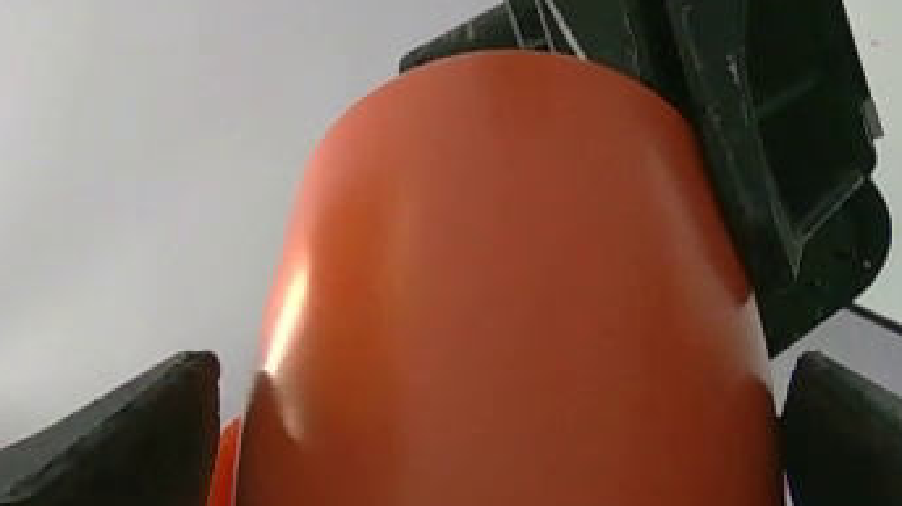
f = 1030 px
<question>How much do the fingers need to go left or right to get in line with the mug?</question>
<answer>right by 0.1 cm</answer>
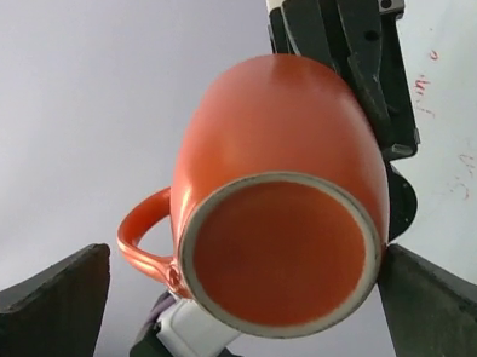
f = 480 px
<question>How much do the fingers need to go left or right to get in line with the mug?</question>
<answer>right by 0.9 cm</answer>
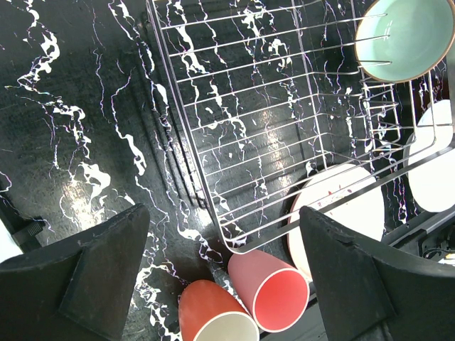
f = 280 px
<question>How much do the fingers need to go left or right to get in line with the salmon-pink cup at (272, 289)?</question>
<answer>right by 6.1 cm</answer>
